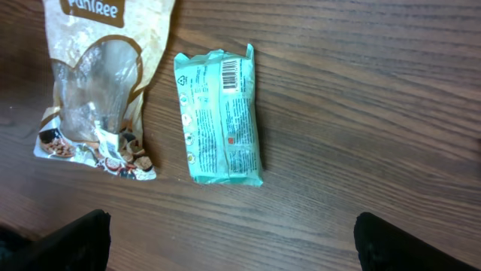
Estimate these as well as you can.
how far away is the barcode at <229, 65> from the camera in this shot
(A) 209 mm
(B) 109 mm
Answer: A
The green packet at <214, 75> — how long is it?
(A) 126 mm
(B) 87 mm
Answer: A
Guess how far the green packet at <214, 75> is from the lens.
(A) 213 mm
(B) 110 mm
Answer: A
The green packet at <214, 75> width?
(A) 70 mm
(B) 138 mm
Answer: A
